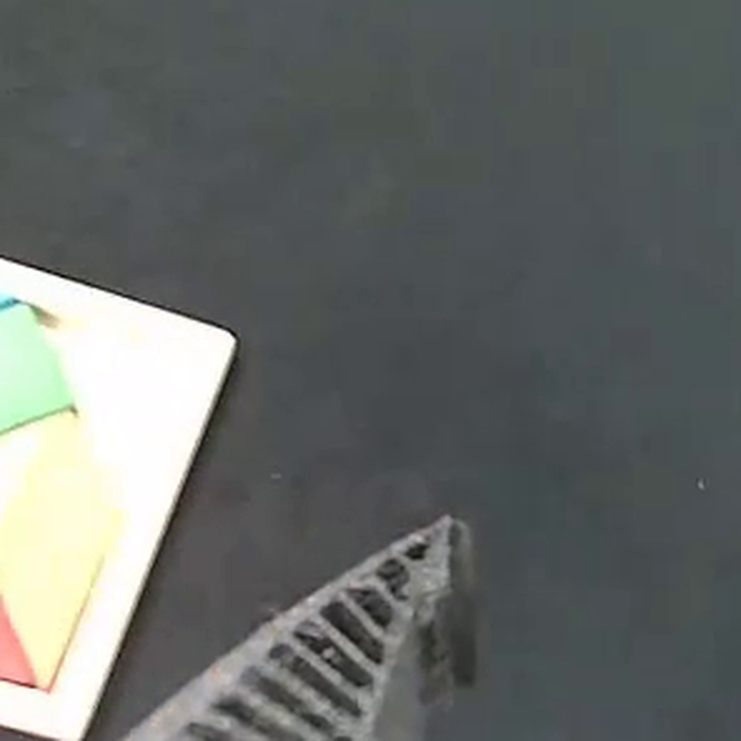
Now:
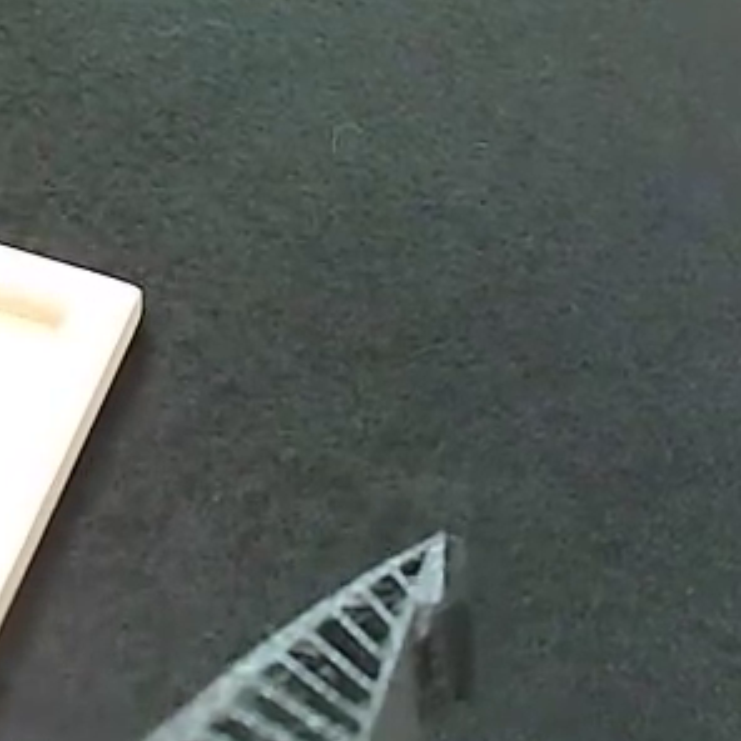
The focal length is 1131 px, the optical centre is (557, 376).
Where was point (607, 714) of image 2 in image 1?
[500, 610]
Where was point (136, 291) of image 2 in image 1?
[231, 338]
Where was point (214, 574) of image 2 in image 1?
[273, 522]
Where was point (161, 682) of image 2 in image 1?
[244, 585]
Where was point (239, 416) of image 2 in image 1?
[288, 421]
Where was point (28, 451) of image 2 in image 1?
[167, 448]
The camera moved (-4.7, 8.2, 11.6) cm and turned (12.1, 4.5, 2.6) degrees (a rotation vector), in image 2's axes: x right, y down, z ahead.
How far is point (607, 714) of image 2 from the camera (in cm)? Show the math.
Same point in image 1: (500, 610)
Lens distortion: small
Corrected for the turn = (500, 610) rotated by (-12.1, -4.5, -2.6) degrees = (420, 882)
Parallax in x = 420 − 607 = -187 px
Pixels from centre = 420 − 557 = -137 px
Depth = (focal length × move right − pixels from centre × move ahead) ÷ parallax = (1131 × (-4.7) − (-137) × 11.6) ÷ (-187) = (-5315.7 − (-1589.2)) ÷ (-187) = -3726.5 ÷ (-187) = 19.9 cm
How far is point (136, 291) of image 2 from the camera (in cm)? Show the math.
Same point in image 1: (231, 338)
Lens distortion: small
Corrected for the turn = (231, 338) rotated by (-12.1, -4.5, -2.6) degrees = (130, 599)
Parallax in y = 599 − 291 = 308 px
Pixels from centre = 599 − 376 = 223 px
Depth = (focal length × move down − pixels from centre × move ahead) ÷ parallax = (1131 × 8.2 − 223 × 11.6) ÷ 308 = (9274.2 − 2586.8) ÷ 308 = 6687.4 ÷ 308 = 21.7 cm
